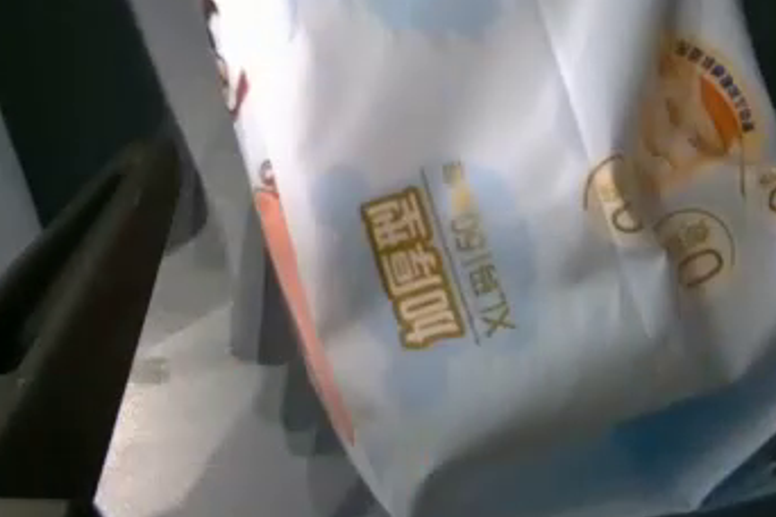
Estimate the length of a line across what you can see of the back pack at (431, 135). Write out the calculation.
Physical span: about 6.3 cm
Edges: (256, 195), (746, 28)
Apparent span = sqrt((746 - 256)^2 + (195 - 28)^2) = 518 px
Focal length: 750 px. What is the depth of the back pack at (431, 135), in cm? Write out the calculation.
Depth = focal length * physical span / apparent span = 750 * 6.3 / 518 = 9.1 cm
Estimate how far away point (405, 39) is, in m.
0.085
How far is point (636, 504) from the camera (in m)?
0.100
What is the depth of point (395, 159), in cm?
8.6
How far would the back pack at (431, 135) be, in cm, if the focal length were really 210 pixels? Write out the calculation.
Depth = focal length * physical span / apparent span = 210 * 6.3 / 518 = 2.6 cm
